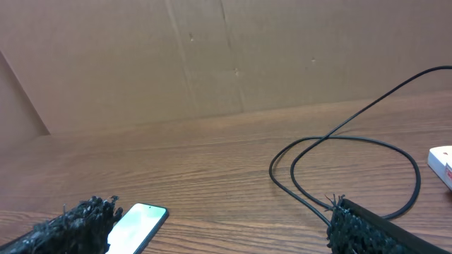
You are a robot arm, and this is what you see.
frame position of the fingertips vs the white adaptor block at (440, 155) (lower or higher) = lower
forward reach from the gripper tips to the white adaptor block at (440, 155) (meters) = 0.19
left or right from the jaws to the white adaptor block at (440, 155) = right
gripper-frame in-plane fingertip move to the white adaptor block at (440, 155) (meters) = 0.28 right and 0.09 down
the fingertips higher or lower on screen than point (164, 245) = higher
